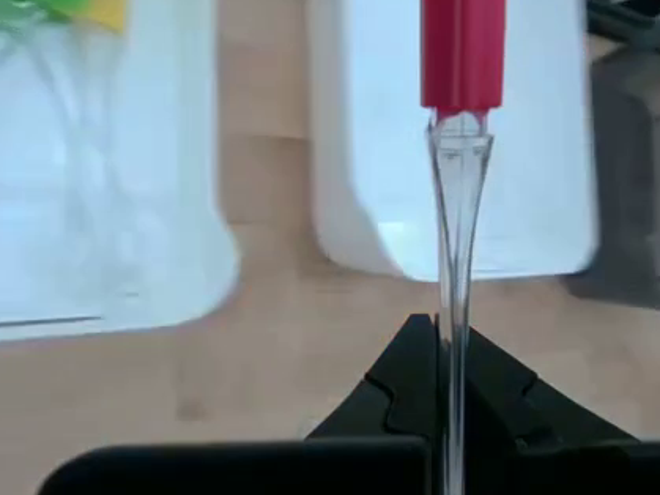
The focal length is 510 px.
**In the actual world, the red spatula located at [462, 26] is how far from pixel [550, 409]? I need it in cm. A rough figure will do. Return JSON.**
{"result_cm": 5}

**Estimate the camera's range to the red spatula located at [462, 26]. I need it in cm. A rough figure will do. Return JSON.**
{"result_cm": 7}

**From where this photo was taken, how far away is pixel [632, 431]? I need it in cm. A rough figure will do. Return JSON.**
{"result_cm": 39}

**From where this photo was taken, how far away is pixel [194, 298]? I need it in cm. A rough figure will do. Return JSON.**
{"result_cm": 25}

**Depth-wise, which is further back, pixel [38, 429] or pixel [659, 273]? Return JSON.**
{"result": "pixel [659, 273]"}

